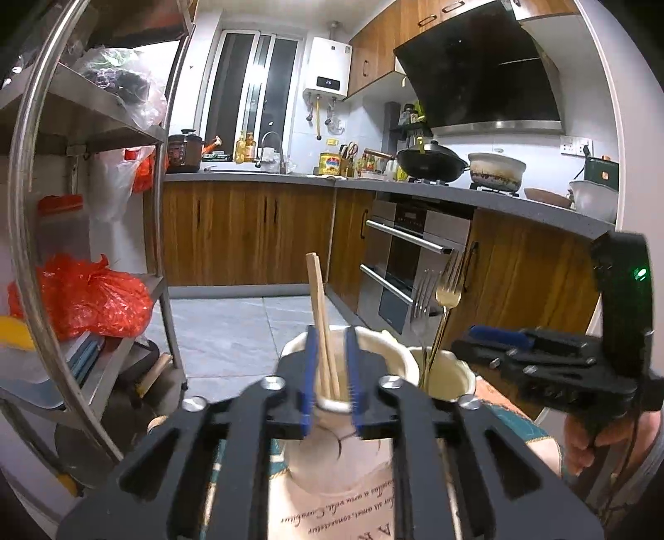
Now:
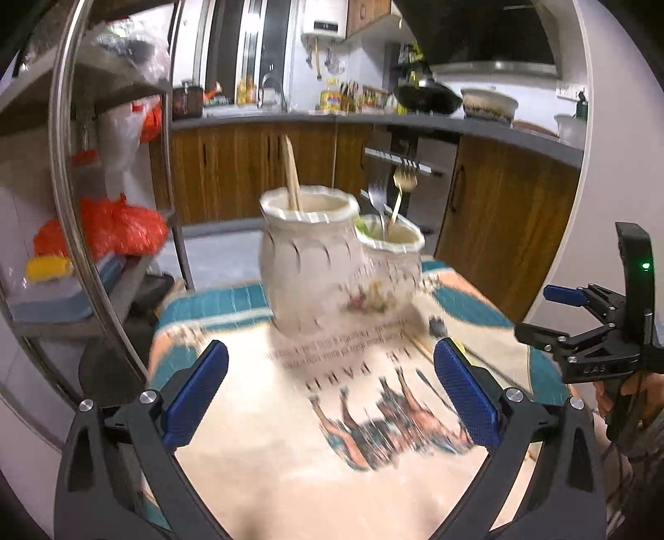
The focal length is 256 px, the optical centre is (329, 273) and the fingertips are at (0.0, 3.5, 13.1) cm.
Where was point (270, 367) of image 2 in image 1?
[292, 533]
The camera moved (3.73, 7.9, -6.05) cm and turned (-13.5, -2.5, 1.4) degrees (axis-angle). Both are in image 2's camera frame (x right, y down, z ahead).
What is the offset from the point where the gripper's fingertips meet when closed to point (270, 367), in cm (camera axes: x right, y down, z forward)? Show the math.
In image 1: (292, 533)
Lens distortion: too large to triangulate
Depth ≈ 22.0 cm
Right of the camera ≈ -5.4 cm
Down from the camera ≈ 8.6 cm
From the fingertips = (right, down, depth) − fingertips = (-5.4, 8.6, 22.0) − (0.0, 3.5, 13.1) = (-5.4, 5.1, 8.9) cm
Would the fingertips close on that exact spot? no
